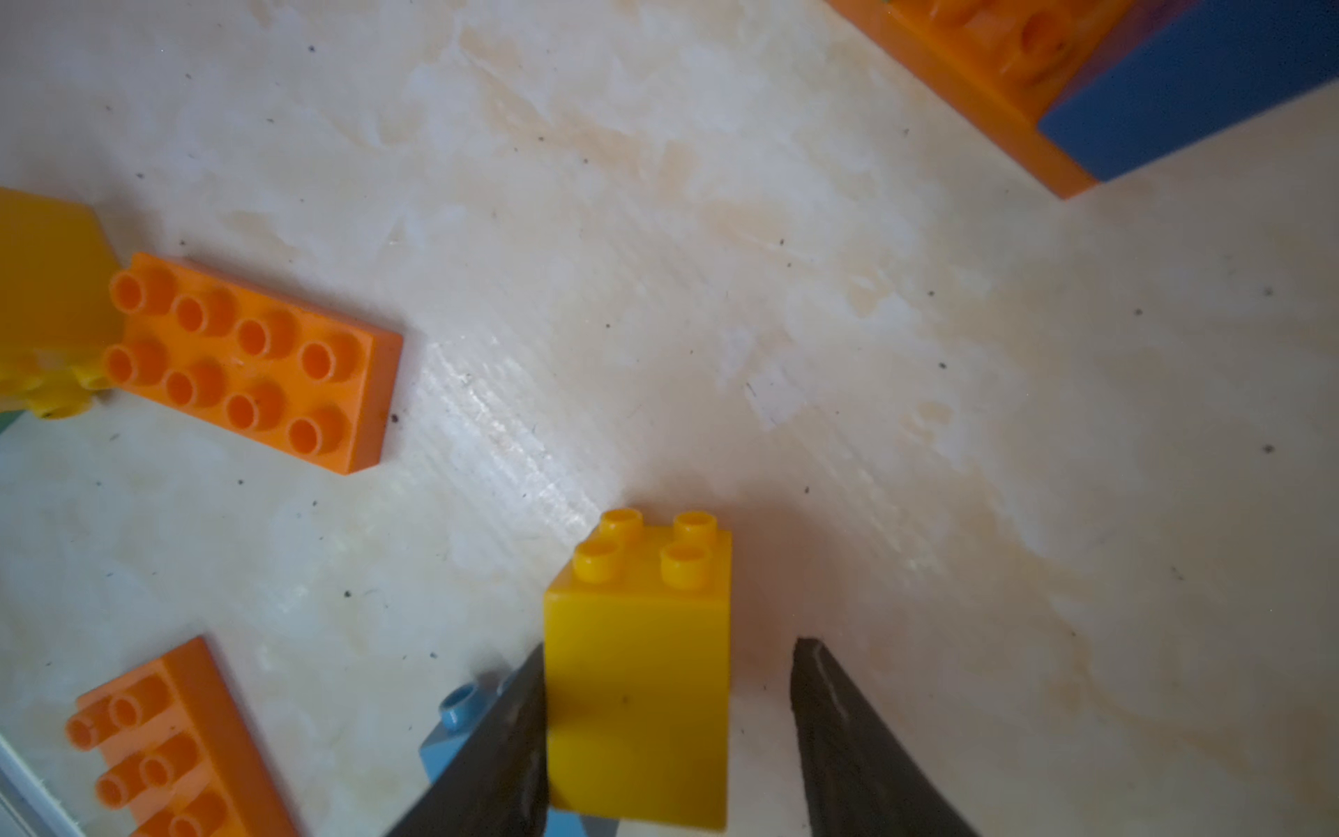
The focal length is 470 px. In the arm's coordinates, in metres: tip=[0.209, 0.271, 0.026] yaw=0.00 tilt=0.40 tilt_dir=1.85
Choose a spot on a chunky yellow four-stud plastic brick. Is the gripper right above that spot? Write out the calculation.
Chunky yellow four-stud plastic brick: pixel (637, 673)
Where the gripper would land: (675, 671)
Error right in the picture ≈ -0.004 m
Error up in the picture ≈ 0.010 m
Picture right, in the arm's axes = (cos(yaw), sin(yaw)) = (cos(0.00), sin(0.00)) = (1.000, 0.000)
Picture up, in the arm's axes = (-sin(yaw), cos(yaw)) = (0.000, 1.000)
Move = error right * picture right + error up * picture up = -0.004 * (1.000, 0.000) + 0.010 * (0.000, 1.000) = (-0.004, 0.010) m
Target = tip + move = (0.209, 0.271) + (-0.004, 0.010) = (0.205, 0.281) m
Distance to move = sqrt((-0.004)^2 + 0.010^2) = 0.011 m
Lined up (within 0.02 m)? 0.011 < 0.02, so yes
